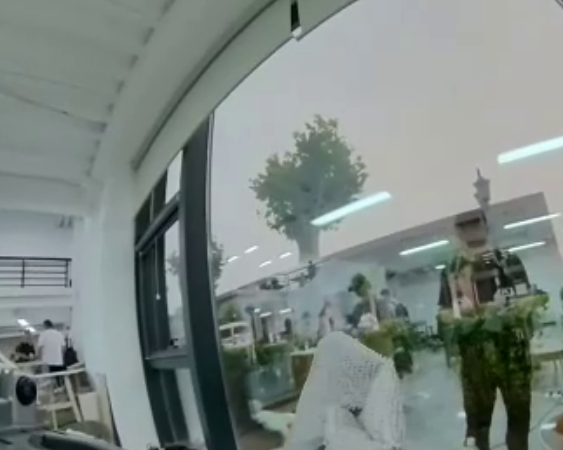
the spot at pixel (149, 295) camera range = 1.77 m.
the spot at pixel (159, 260) depth (from camera) = 1.66 m.
the spot at pixel (133, 381)–the spot at pixel (149, 295) distance = 0.60 m.
farther object (the spot at pixel (131, 211) | the spot at pixel (164, 238)) = The spot at pixel (131, 211).
the spot at pixel (133, 381) z-depth = 1.63 m.
the spot at pixel (135, 222) z distance from camera = 2.04 m.
the spot at pixel (159, 192) z-depth = 1.72 m.
distance between the spot at pixel (131, 211) and the spot at pixel (159, 260) = 0.66 m.
